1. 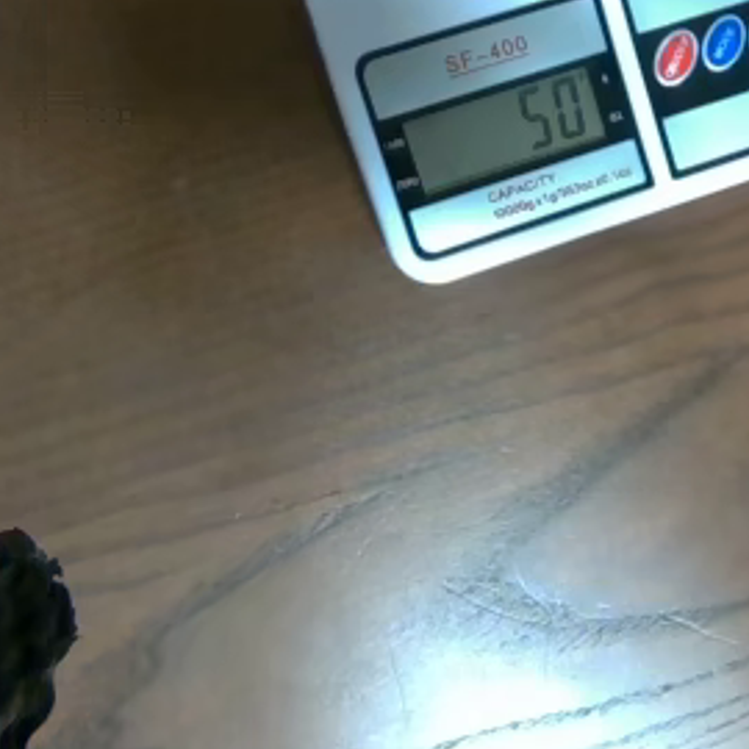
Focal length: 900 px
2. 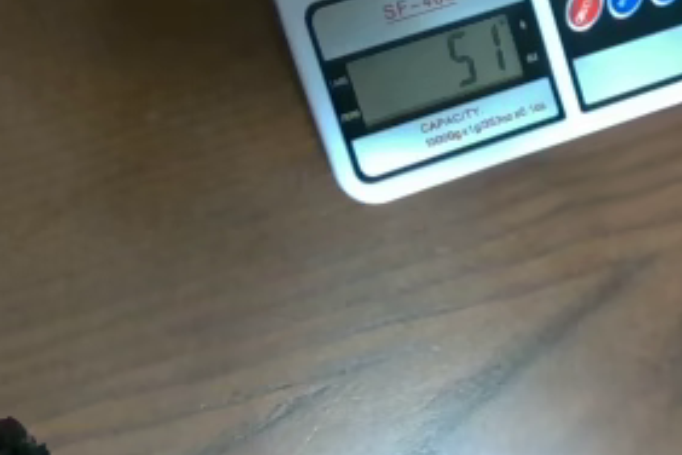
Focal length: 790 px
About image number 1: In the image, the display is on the right.
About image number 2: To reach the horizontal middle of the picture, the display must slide left.
